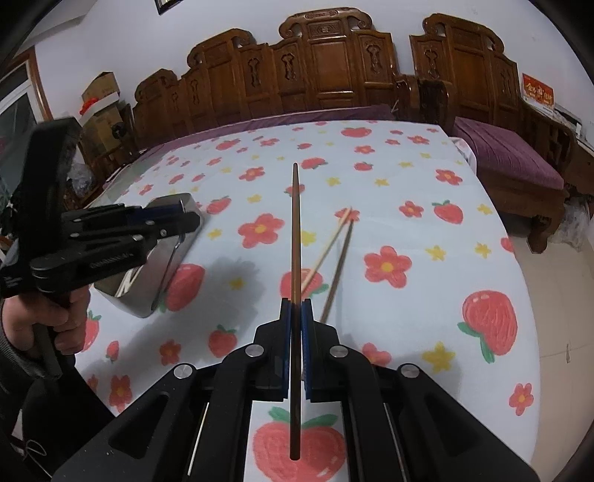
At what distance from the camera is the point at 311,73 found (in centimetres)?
98.8

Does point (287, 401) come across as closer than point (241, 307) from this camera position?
Yes

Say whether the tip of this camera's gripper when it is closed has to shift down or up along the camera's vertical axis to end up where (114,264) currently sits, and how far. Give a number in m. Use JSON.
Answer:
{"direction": "up", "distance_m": 0.028}

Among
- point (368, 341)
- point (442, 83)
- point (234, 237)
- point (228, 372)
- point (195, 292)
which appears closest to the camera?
point (228, 372)

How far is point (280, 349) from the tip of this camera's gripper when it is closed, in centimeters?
4.8

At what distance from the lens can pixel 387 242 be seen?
0.263m

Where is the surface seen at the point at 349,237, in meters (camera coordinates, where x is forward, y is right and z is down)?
(0.281, 0.067, -0.016)

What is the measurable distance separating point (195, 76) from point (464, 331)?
1.825 metres

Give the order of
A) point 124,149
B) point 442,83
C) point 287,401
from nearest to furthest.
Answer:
point 287,401, point 442,83, point 124,149

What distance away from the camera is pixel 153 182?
1.945ft

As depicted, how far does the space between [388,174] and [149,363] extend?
45.4 cm

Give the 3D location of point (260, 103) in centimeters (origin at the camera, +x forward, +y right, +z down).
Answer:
(116.6, -21.3, -88.9)

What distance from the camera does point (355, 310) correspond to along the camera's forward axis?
21.5 centimetres

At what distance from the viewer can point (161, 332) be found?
0.237m

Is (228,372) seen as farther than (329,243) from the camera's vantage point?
No

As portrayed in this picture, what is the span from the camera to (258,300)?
0.808ft

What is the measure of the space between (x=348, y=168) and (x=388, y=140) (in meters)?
0.165

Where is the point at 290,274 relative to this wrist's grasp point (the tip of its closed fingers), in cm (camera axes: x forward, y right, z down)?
(13.2, -0.7, -0.9)

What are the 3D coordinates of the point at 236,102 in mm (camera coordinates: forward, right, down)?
(1201, -378, -938)

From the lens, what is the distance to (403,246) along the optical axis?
25.4 centimetres

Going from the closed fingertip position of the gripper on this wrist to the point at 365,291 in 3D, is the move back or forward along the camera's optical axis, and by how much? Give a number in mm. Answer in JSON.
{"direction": "forward", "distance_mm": 98}

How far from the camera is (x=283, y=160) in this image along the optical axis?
0.463m

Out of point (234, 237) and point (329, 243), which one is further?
point (234, 237)

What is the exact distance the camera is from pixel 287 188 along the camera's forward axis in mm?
382

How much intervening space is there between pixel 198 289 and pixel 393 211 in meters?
0.282

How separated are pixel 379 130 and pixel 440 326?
1.658ft

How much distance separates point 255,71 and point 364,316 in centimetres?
145.3
